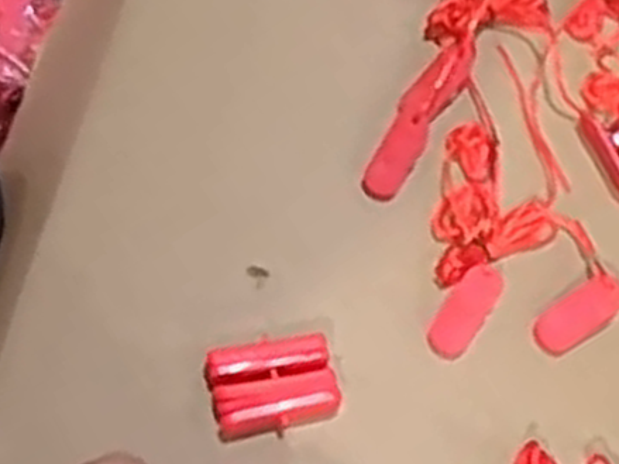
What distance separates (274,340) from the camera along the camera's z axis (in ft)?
1.885

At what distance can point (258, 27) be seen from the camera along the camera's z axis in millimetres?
661

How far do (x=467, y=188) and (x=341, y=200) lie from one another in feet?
0.224

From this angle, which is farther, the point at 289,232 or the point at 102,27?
the point at 102,27

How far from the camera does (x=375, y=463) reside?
1.857 feet

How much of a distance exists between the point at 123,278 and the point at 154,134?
87 millimetres

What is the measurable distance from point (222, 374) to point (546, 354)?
0.166m

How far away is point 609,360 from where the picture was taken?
59.2 cm

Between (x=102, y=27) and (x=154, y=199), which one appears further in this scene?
(x=102, y=27)

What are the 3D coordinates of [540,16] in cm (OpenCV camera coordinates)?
(13.5, -12.6, 66.6)

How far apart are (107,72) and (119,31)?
0.087ft

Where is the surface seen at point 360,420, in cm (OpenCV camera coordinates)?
(2.5, 9.4, 57.4)

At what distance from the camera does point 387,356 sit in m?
0.587

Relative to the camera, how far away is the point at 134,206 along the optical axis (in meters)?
0.617

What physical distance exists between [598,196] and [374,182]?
121 mm

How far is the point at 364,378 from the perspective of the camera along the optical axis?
582 millimetres

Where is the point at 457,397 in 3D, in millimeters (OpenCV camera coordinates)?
(74, 82, 581)

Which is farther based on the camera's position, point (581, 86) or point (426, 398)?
point (581, 86)

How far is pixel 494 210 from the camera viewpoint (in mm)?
617

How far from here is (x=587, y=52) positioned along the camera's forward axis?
66.2cm

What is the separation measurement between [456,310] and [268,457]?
12.1 centimetres
